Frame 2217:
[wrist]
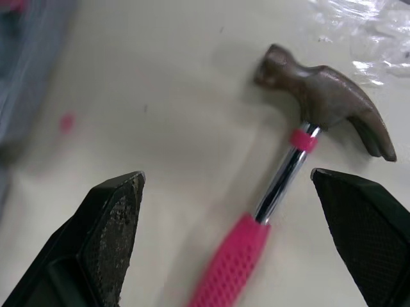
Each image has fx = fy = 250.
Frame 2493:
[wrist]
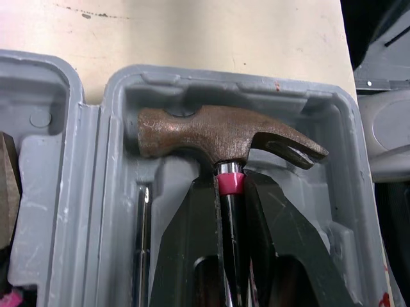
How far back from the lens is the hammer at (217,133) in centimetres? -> The distance from the camera to the hammer at (217,133) comes out to 9.7 cm.
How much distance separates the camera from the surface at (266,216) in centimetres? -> From the lens, the surface at (266,216) is about 6.8 cm away.
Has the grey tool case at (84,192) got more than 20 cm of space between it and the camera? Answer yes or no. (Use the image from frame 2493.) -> No
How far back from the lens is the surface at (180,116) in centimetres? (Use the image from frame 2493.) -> Measured from the camera, the surface at (180,116) is 9.8 cm away.
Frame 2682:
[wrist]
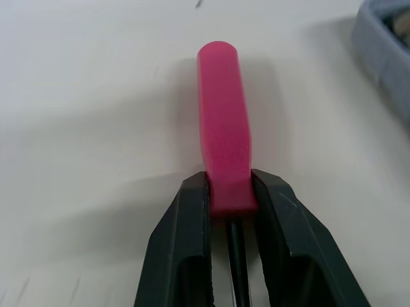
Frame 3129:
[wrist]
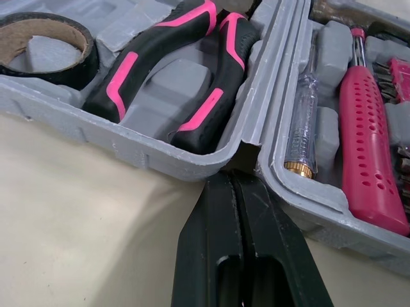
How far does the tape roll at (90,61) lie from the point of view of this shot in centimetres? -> The depth of the tape roll at (90,61) is 10.3 cm.
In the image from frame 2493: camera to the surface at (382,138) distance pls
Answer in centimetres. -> From the look of it, the surface at (382,138) is 24.5 cm from the camera.
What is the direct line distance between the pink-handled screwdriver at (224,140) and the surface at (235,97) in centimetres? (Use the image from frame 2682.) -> Going straight from the pink-handled screwdriver at (224,140) to the surface at (235,97) covers 2.1 cm.
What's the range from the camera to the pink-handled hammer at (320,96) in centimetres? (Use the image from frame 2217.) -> The pink-handled hammer at (320,96) lies at roughly 11.1 cm from the camera.
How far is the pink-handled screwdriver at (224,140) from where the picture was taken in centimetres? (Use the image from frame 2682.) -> Along the camera's viewing axis, the pink-handled screwdriver at (224,140) is 9.3 cm out.
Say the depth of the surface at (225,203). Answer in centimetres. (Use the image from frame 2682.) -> The camera sees the surface at (225,203) at a depth of 8.2 cm.
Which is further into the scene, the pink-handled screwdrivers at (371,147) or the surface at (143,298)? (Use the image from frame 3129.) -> Between the pink-handled screwdrivers at (371,147) and the surface at (143,298), the one lying at greater depth is the pink-handled screwdrivers at (371,147).
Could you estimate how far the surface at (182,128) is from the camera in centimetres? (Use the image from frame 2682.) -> The camera is separated from the surface at (182,128) by 11.5 cm.
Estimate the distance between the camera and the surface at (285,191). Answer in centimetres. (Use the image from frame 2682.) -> Looking through the camera, the surface at (285,191) is about 7.4 cm away.
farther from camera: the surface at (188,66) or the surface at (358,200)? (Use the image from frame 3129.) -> Comparing how far the surface at (188,66) and the surface at (358,200) are from the camera, the farther is the surface at (188,66).
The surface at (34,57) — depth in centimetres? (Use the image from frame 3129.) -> The camera sees the surface at (34,57) at a depth of 9.8 cm.
